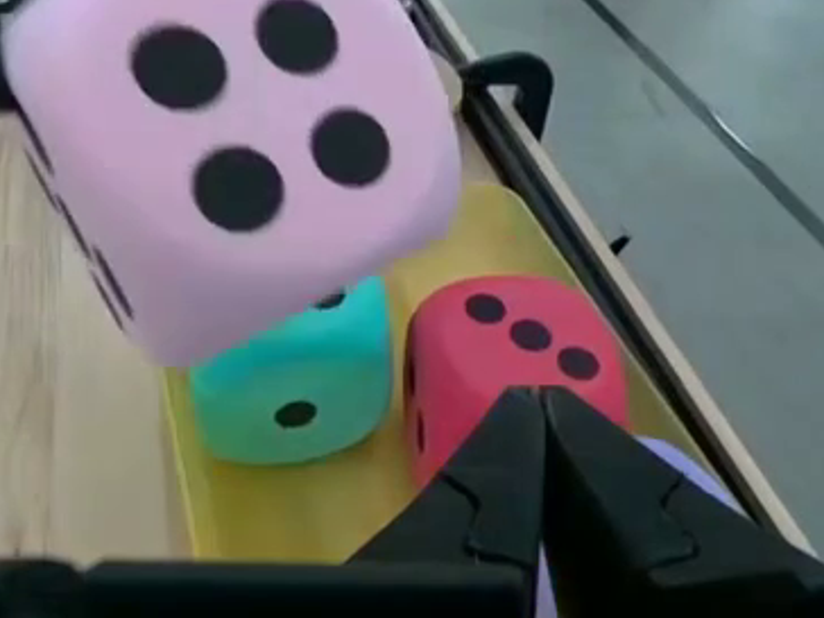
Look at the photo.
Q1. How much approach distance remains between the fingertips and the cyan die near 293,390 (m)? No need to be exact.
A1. 0.16m

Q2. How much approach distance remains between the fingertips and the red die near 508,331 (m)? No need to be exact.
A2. 0.17m

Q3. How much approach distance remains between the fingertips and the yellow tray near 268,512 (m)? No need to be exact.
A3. 0.16m

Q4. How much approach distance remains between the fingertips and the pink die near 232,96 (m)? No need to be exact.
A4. 0.05m

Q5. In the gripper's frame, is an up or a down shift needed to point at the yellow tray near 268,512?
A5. Down

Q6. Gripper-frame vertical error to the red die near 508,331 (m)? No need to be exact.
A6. Down: 0.06m

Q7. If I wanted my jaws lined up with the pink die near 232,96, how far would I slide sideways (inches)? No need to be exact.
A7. Left: 2in

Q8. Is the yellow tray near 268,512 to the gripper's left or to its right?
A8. Left

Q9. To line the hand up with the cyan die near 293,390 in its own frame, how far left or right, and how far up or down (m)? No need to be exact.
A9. Left: 0.08m and down: 0.08m

